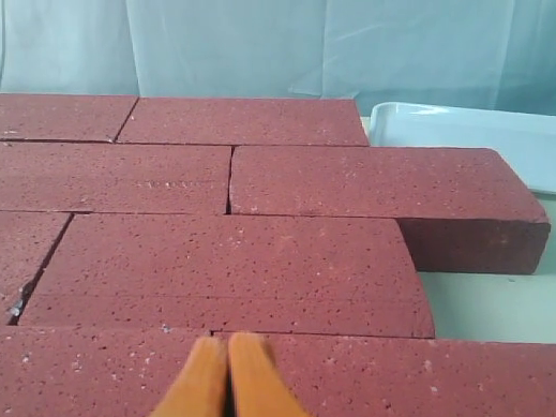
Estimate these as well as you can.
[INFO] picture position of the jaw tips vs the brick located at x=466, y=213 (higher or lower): lower
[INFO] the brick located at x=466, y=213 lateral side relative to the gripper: right
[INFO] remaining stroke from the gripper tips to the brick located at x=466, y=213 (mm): 270
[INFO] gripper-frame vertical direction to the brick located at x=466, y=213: down
